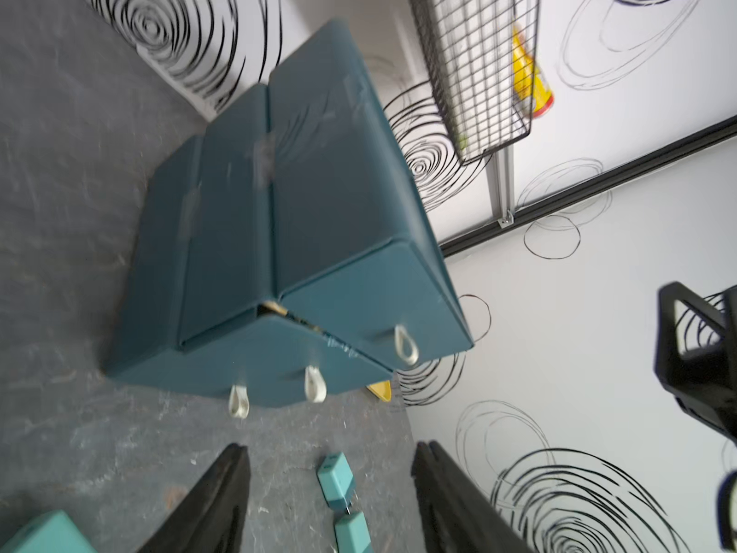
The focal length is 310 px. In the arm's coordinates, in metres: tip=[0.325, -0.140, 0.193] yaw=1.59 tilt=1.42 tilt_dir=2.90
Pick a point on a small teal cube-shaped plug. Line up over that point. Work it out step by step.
Small teal cube-shaped plug: at (336, 475)
Spot straight below the gripper: (57, 520)
Gap right in the image ≈ 0.268 m
Gap up in the image ≈ 0.081 m
Image right, in the arm's axes = (cos(yaw), sin(yaw)) = (cos(1.59), sin(1.59)) = (-0.019, 1.000)
Image up, in the arm's axes = (-sin(yaw), cos(yaw)) = (-1.000, -0.019)
Move = gap right * image right + gap up * image up = 0.268 * (-0.019, 1.000) + 0.081 * (-1.000, -0.019) = (-0.086, 0.266) m
New position = tip + move = (0.325, -0.140) + (-0.086, 0.266) = (0.239, 0.126) m
Distance to move = sqrt((-0.086)^2 + 0.266^2) = 0.280 m
Lined up already (within 0.02 m)? 0.280 >= 0.02, so no
